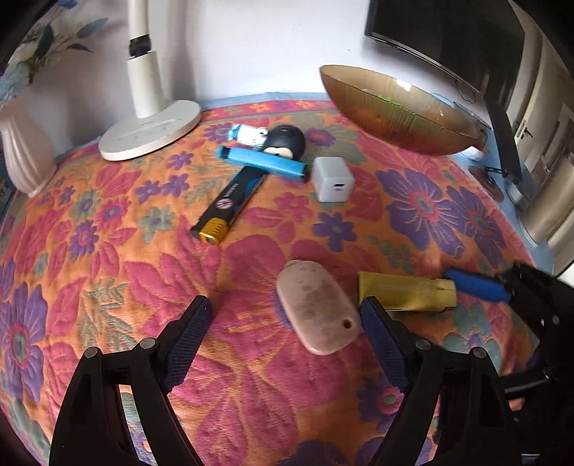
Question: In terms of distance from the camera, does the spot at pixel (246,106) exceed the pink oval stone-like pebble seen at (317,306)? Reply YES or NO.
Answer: YES

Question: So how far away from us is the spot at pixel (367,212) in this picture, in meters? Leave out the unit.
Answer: 0.170

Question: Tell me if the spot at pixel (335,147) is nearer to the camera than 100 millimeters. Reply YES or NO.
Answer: NO

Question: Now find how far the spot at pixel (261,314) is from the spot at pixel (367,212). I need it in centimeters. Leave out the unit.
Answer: 11.6

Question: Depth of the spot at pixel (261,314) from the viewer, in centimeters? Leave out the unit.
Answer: 11.6

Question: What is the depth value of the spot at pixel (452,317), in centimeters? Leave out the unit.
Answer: 11.7

